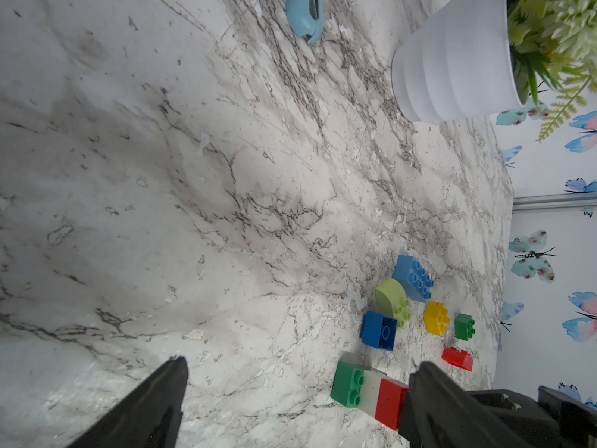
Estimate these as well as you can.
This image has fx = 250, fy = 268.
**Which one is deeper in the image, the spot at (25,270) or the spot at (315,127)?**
The spot at (315,127)

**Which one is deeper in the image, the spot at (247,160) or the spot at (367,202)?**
The spot at (367,202)

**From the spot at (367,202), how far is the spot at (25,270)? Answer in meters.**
About 0.267 m

